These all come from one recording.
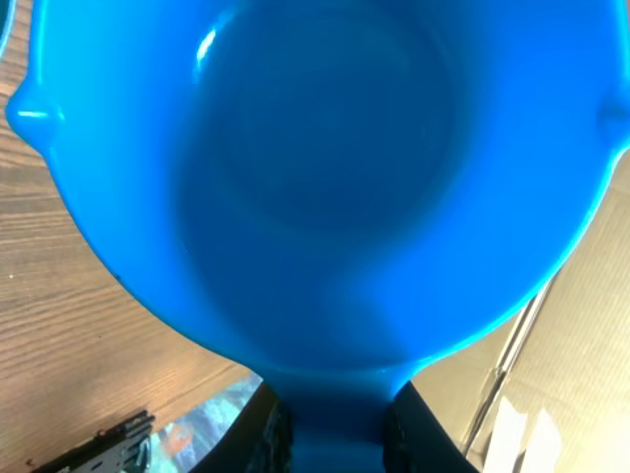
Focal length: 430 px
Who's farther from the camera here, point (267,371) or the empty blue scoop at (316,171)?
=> The empty blue scoop at (316,171).
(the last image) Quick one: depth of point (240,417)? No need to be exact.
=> 3 inches.
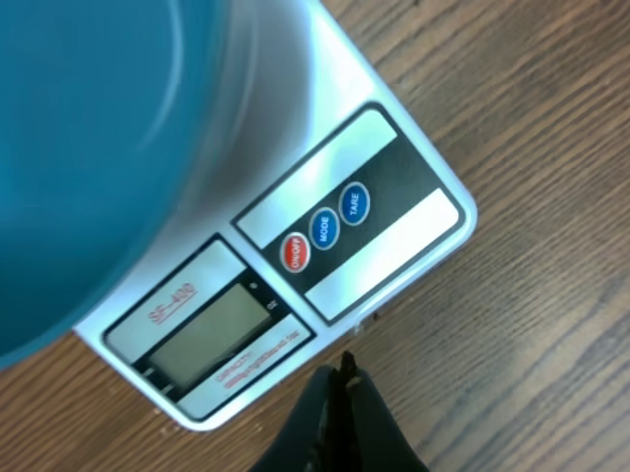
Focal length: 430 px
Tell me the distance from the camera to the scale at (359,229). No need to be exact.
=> 6 inches.
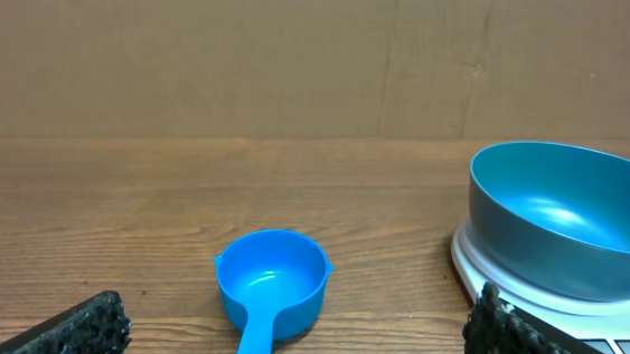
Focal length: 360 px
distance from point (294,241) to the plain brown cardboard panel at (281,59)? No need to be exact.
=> 14 inches.
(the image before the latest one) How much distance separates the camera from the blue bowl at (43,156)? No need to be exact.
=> 6 inches.
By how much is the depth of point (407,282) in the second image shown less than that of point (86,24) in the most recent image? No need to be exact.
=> 14 inches.
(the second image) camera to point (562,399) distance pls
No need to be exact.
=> 7 inches.
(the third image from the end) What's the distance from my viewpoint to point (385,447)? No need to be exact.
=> 3 inches.
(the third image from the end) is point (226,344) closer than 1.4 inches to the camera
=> No.
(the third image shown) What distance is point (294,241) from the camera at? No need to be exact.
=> 12 inches.
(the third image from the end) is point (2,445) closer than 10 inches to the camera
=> No.
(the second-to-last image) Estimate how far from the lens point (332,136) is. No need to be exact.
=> 6 inches.
